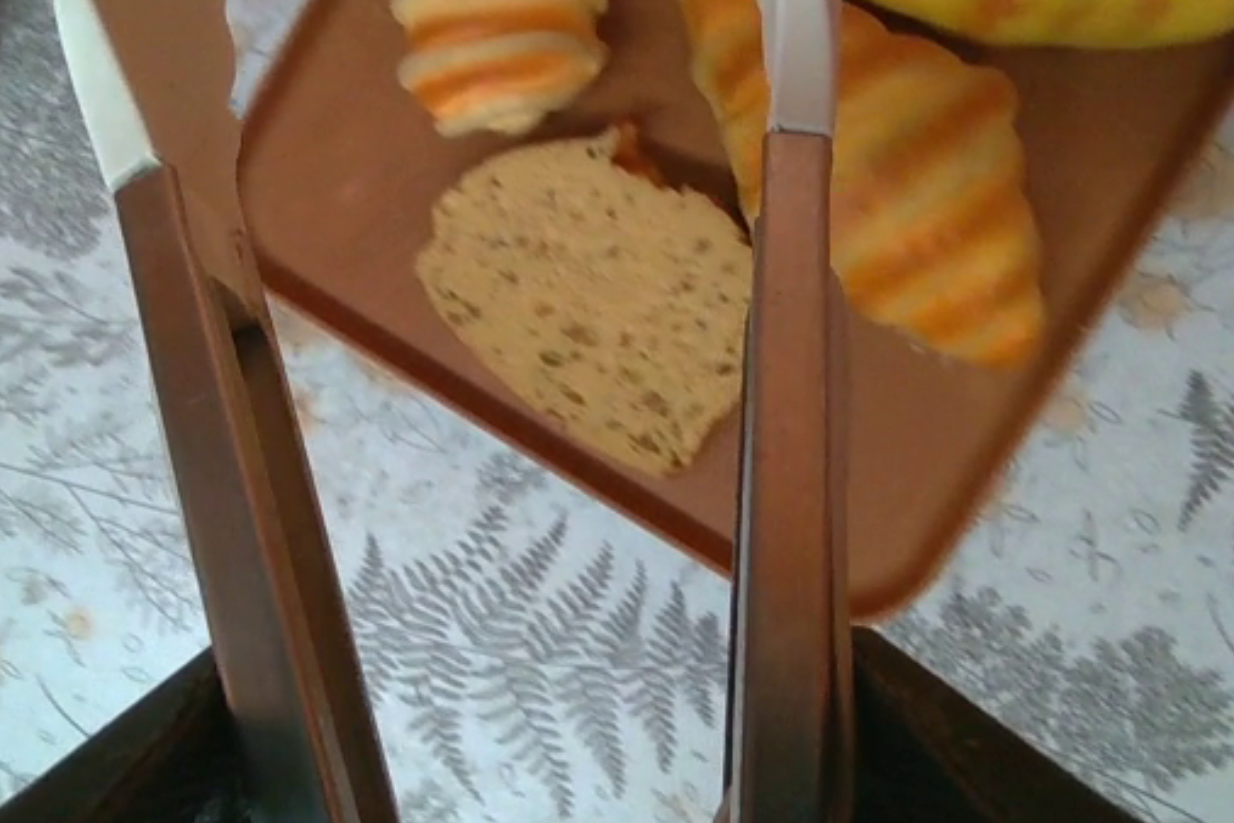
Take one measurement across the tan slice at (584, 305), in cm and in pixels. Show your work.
Real size: about 7.7 cm
Endpoints: (518, 393), (673, 189)
Size in pixels = sqrt((673 - 518)^2 + (393 - 189)^2) = 256 px
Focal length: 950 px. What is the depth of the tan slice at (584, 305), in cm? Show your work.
Depth = focal length * real size / size in pixels = 950 * 7.7 / 256 = 28.6 cm
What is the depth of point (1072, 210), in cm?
29.1
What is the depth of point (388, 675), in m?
0.322
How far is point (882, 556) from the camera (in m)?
0.297
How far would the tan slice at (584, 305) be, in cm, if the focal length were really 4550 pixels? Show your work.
Depth = focal length * real size / size in pixels = 4550 * 7.7 / 256 = 136.9 cm
